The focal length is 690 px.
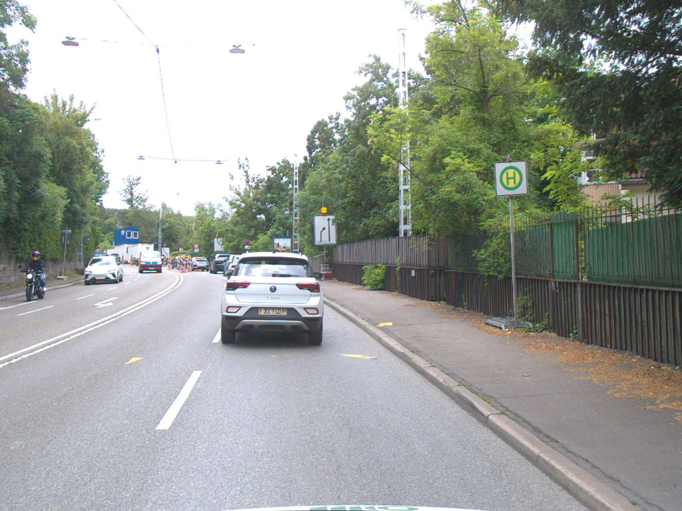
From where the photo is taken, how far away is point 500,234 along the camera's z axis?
14418mm

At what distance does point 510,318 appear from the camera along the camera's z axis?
1264 cm

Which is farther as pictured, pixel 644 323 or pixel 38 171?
pixel 38 171

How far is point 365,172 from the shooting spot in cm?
3656

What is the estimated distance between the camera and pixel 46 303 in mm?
23525

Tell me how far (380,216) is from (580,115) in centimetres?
2605

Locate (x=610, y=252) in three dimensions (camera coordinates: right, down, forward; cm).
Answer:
(386, -4, 994)

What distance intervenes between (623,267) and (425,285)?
1160 centimetres

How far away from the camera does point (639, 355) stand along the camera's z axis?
8.96m

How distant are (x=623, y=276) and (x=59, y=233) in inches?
1445

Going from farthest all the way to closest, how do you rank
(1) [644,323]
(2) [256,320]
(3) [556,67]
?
(2) [256,320]
(1) [644,323]
(3) [556,67]

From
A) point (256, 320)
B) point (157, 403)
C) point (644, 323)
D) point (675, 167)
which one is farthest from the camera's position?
point (256, 320)

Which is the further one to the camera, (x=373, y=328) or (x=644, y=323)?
(x=373, y=328)

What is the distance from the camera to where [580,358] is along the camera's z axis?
908cm

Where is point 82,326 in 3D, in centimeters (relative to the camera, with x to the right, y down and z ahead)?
(-561, 147, 1481)

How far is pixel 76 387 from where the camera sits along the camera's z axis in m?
7.97

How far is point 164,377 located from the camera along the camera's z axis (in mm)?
8638

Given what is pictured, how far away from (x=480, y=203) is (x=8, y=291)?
21732 millimetres

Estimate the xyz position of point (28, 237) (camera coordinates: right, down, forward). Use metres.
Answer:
(-14.96, -0.81, 32.68)

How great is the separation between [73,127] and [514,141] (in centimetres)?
3457

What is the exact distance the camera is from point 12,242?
1223 inches

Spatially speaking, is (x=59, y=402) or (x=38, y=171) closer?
(x=59, y=402)

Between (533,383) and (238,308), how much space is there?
196 inches
